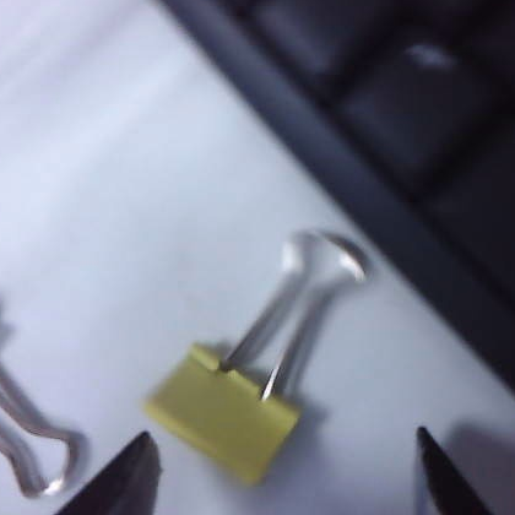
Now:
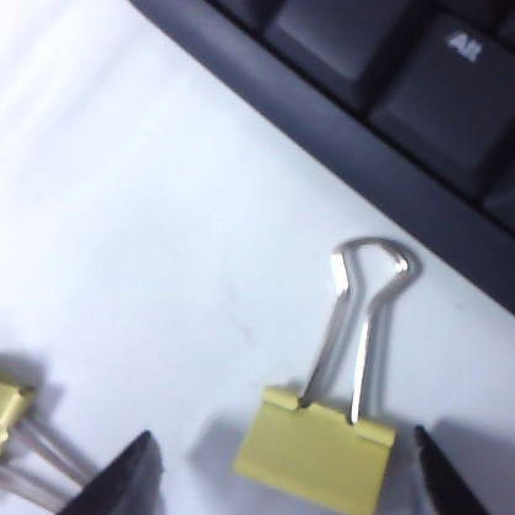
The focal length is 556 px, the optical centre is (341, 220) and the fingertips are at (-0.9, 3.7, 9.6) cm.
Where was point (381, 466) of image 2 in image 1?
[279, 441]
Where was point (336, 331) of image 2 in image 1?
[272, 311]
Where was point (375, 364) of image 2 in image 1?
[301, 349]
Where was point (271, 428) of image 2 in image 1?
[188, 383]
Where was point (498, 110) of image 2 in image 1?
[449, 119]
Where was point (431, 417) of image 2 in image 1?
[339, 406]
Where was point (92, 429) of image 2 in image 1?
[36, 371]
